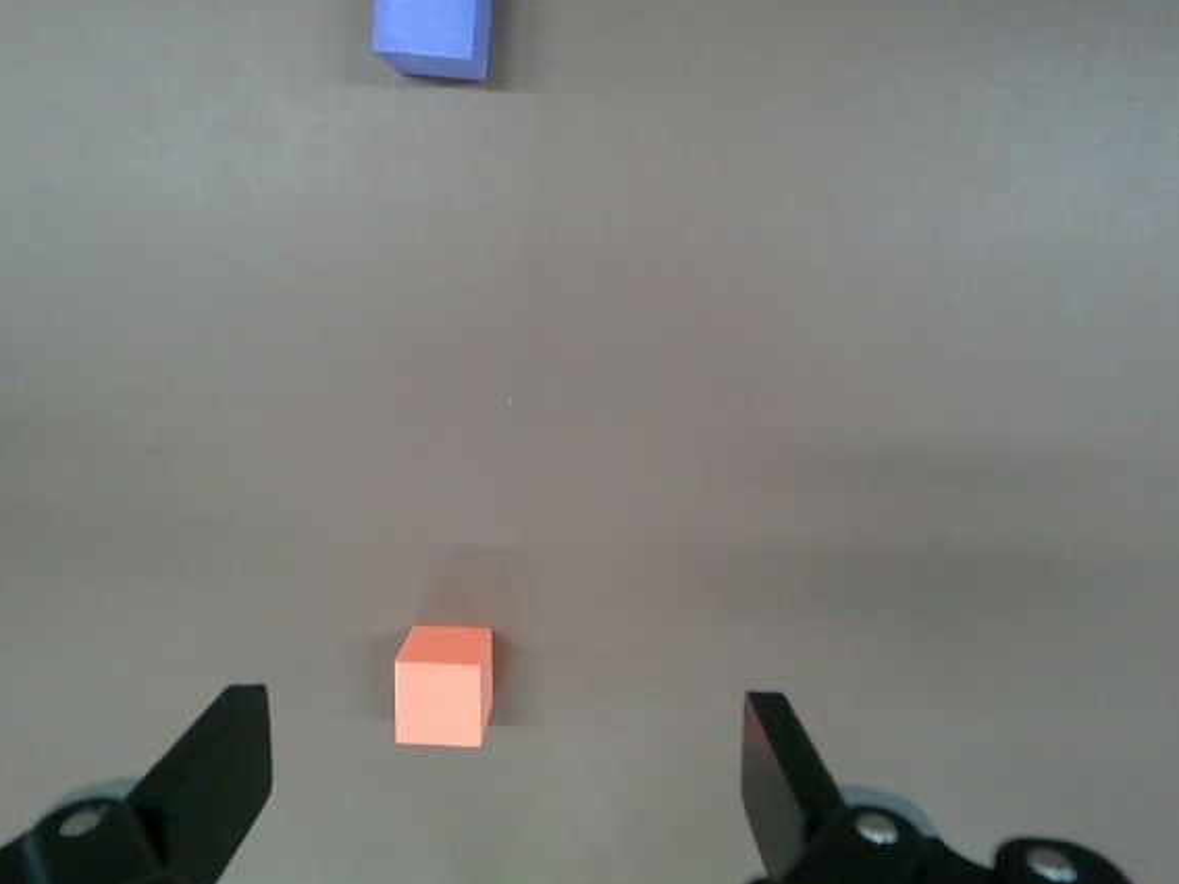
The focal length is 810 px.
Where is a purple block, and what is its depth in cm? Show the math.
Pixel: (431, 7)
Opposite edges: (372, 8), (492, 16)
Size in pixels = sqrt((492 - 372)^2 + (16 - 8)^2) = 120 px
True size ≈ 7.4 cm
Depth = focal length * true size / size in pixels = 810 * 7.4 / 120 = 50.0 cm
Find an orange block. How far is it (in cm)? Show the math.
Pixel: (443, 685)
Opposite edges: (443, 625), (443, 745)
Size in pixels = 745 - 625 = 120 px
True size ≈ 8.3 cm
Depth = focal length * true size / size in pixels = 810 * 8.3 / 120 = 56.0 cm
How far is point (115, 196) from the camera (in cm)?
54.6
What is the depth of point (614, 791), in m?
0.627
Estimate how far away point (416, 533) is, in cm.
58.9
